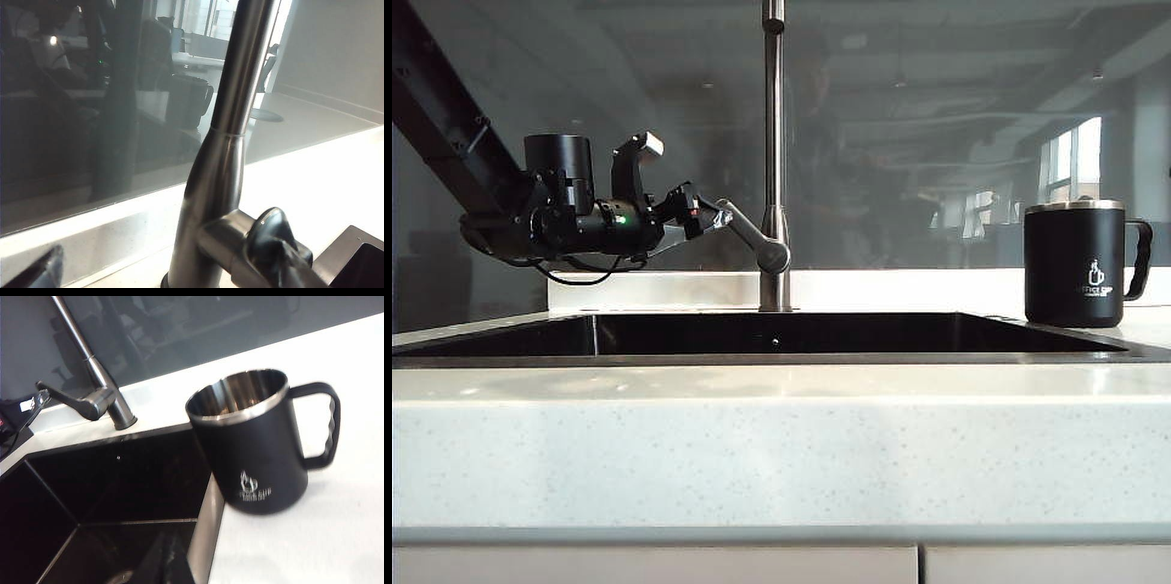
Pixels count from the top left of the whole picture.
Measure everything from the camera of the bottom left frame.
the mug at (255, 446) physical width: 11.0 centimetres
